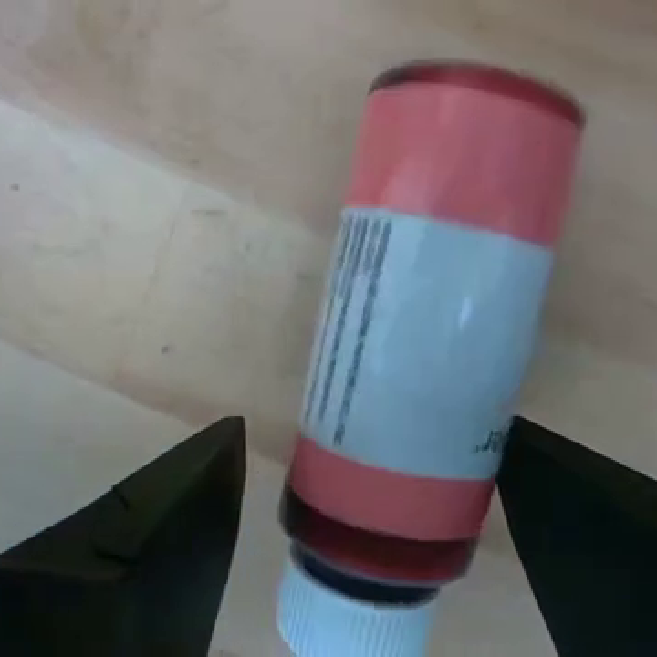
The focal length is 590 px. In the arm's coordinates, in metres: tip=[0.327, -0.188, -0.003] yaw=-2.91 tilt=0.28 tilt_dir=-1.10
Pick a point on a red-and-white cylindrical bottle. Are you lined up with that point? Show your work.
Red-and-white cylindrical bottle: at (435, 347)
Going straight down, the gripper lands at: (375, 437)
Error right in the picture ≈ 0.008 m
Error up in the picture ≈ 0.019 m
Picture right, in the arm's axes = (cos(yaw), sin(yaw)) = (cos(-2.91), sin(-2.91)) = (-0.973, -0.230)
Picture up, in the arm's axes = (-sin(yaw), cos(yaw)) = (0.230, -0.973)
Move = error right × picture right + error up × picture up = 0.008 × (-0.973, -0.230) + 0.019 × (0.230, -0.973) = (-0.003, -0.020) m
Goal = tip + move = (0.327, -0.188) + (-0.003, -0.020) = (0.324, -0.208) m
Distance to move = √((-0.003)² + (-0.020)²) = 0.02022 m
Lined up (within 0.02 m)? 0.02022 ≥ 0.02, so no
